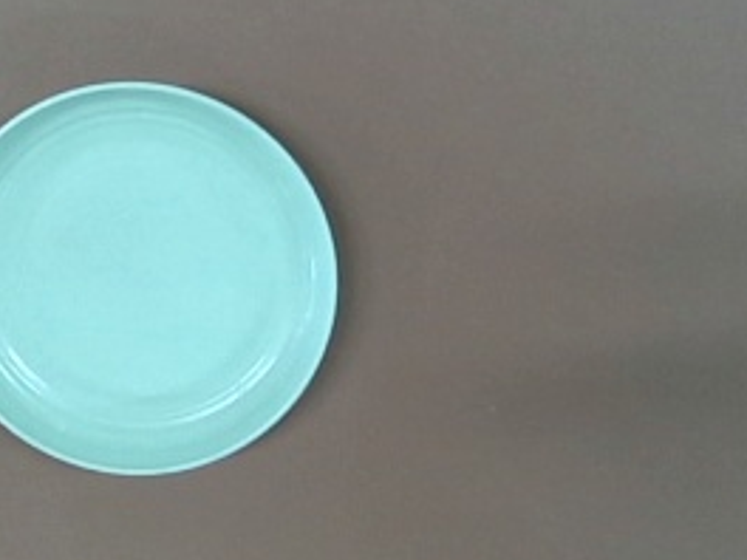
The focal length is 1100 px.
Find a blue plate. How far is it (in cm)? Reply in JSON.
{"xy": [131, 244], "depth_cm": 55.5}
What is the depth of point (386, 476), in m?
0.580
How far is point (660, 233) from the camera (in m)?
0.548
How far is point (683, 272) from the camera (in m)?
0.552
